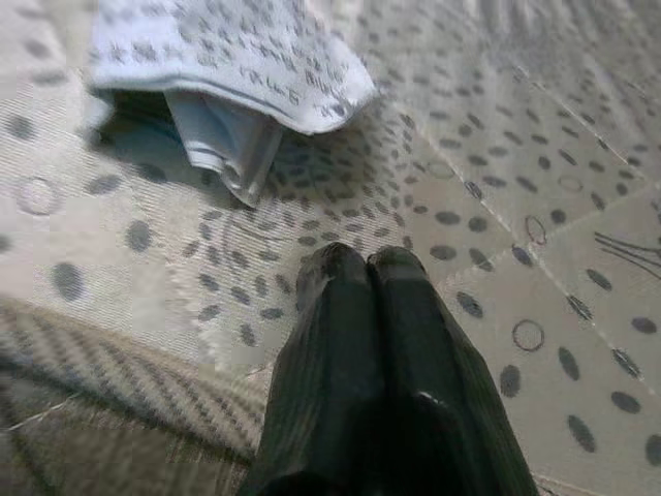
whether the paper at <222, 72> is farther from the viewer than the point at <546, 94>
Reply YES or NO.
NO.
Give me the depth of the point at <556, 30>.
Approximately 28 centimetres.
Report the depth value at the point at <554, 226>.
About 15 centimetres.
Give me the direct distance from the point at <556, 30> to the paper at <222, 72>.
It's about 26 centimetres.
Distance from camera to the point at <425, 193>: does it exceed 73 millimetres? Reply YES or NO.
YES.
